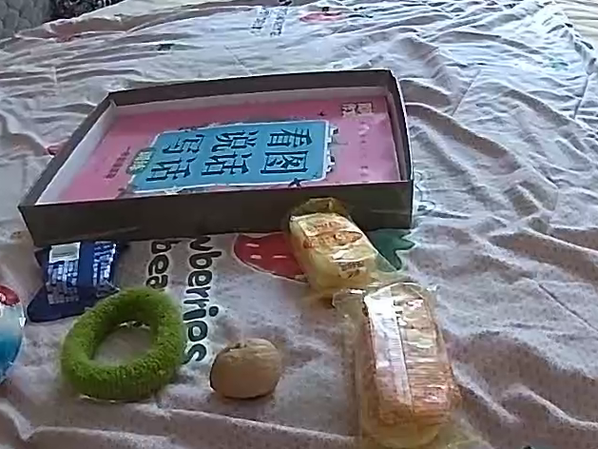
If you index the photo as a matrix with rows counted from the top, does the small brown nut at (247, 371) sit in an earlier row than the blue snack packet at (83, 267)?
1) no
2) yes
1

If crop_x is updated from the blue snack packet at (83, 267)'s center x to the small brown nut at (247, 371)'s center x, does the crop move toward the right or left?
1) left
2) right
2

If a person has spotted the small brown nut at (247, 371), is looking rightward in the picture the right advice for finding the blue snack packet at (83, 267)?
1) no
2) yes
1

